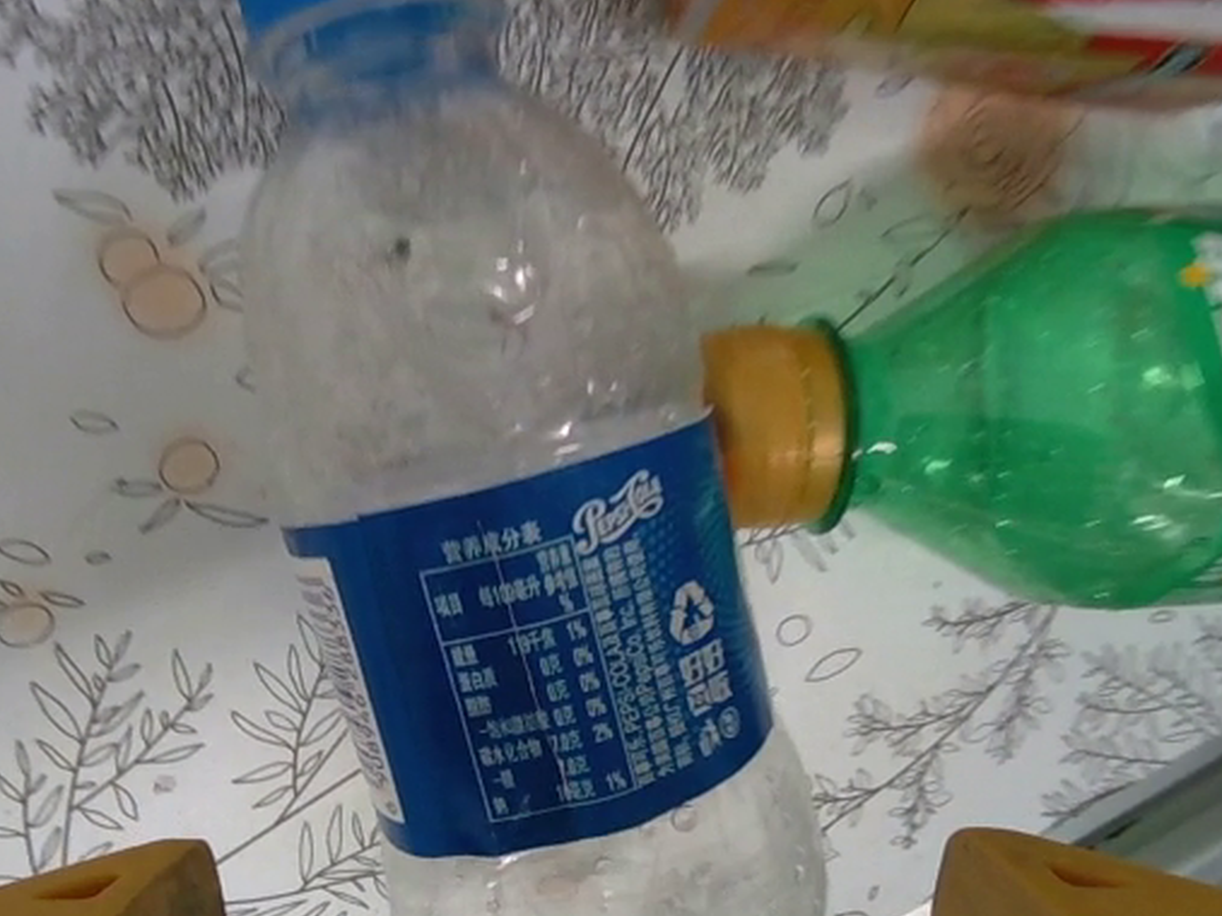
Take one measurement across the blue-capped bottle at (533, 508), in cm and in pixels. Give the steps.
Actual size ≈ 5.1 cm
Opposite edges: (294, 569), (717, 463)
Size in the image = √((717 − 294)² + (569 − 463)²) = 436 px
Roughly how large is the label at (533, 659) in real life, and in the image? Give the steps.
Actual size ≈ 4.9 cm
Opposite edges: (342, 711), (743, 604)
Size in the image = √((743 − 342)² + (711 − 604)²) = 415 px
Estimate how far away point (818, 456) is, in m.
0.13
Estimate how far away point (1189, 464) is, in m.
0.12
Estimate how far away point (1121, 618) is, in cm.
19.2
